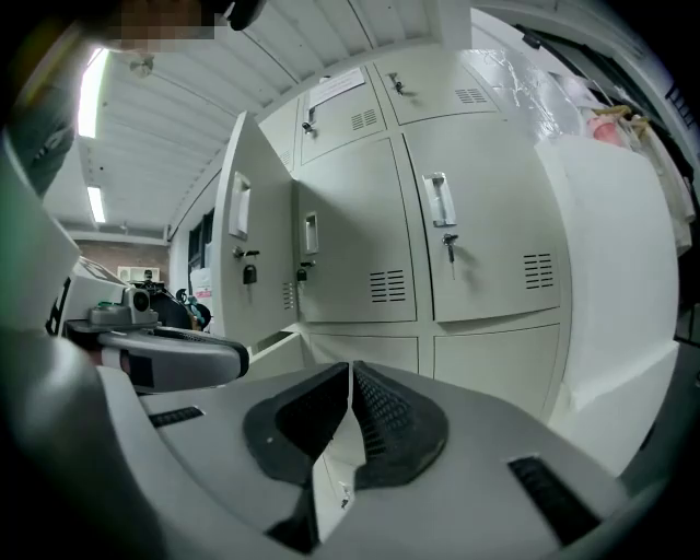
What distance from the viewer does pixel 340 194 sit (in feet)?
1.174

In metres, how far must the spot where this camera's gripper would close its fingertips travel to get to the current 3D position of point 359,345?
0.253

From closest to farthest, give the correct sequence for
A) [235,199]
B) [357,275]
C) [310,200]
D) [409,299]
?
[235,199] < [409,299] < [357,275] < [310,200]

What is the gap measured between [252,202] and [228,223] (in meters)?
0.077

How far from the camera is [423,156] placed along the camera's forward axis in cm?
27.7

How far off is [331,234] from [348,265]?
3.25 inches

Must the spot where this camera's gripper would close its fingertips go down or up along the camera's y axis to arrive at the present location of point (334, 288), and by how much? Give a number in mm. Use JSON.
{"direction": "up", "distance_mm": 34}

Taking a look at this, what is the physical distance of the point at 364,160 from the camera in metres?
0.333

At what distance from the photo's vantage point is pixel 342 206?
0.355 metres

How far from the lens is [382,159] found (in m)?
0.316

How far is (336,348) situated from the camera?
36.6 cm

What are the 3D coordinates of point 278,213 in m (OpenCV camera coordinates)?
(-0.171, -0.151, 0.343)

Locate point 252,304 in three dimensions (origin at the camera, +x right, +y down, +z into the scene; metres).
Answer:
(-0.167, 0.041, 0.246)

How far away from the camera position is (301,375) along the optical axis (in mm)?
84

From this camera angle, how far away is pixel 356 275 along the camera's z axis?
34.3 cm

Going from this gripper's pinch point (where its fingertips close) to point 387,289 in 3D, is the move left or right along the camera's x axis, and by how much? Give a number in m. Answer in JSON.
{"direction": "right", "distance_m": 0.074}

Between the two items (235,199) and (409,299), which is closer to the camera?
(235,199)

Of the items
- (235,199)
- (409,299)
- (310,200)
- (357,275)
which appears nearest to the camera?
(235,199)

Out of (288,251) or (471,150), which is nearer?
(471,150)

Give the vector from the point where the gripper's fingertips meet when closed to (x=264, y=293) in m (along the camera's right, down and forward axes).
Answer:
(-0.157, -0.027, 0.175)

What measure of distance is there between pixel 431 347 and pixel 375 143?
0.459 meters

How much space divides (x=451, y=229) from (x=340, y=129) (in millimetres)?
397

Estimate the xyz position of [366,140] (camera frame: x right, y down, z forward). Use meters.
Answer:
(0.033, -0.338, 0.329)

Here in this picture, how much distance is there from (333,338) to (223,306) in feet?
0.802

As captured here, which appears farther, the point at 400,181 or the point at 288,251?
the point at 288,251

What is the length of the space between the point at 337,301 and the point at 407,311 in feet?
0.493

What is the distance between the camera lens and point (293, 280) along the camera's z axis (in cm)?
40.0
